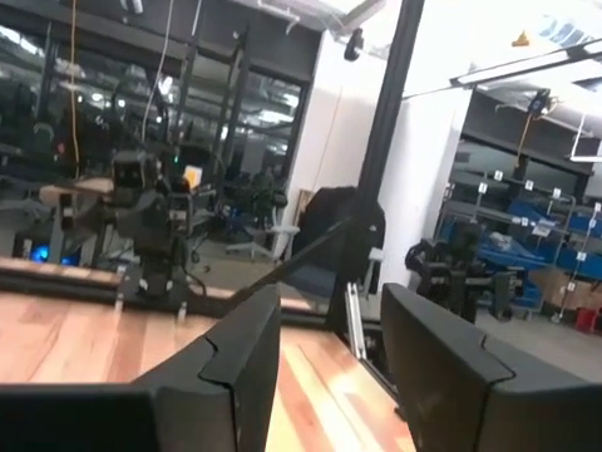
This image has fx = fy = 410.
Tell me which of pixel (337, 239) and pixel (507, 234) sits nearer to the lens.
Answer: pixel (337, 239)
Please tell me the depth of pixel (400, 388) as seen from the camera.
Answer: 0.09 meters
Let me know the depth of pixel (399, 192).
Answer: 4.74 meters
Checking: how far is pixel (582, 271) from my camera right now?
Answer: 5.09 meters
